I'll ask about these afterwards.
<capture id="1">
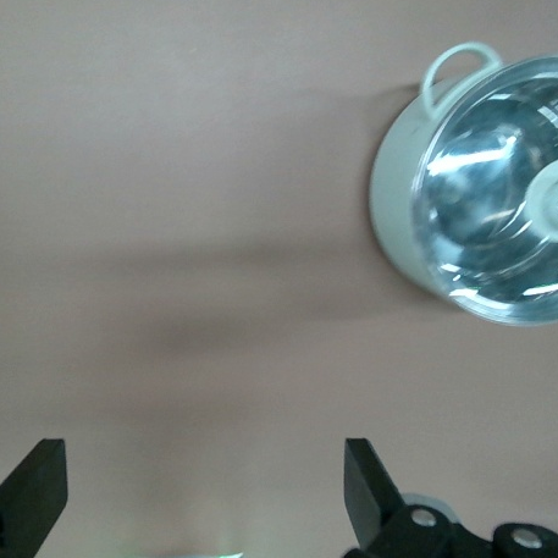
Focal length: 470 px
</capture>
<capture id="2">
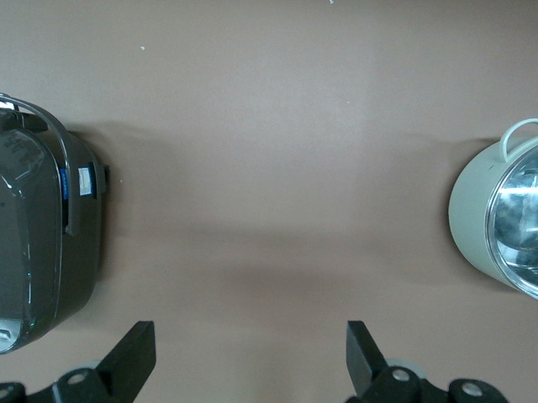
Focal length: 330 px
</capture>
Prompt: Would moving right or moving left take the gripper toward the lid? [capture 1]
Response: Right

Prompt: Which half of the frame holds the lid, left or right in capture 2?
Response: Left

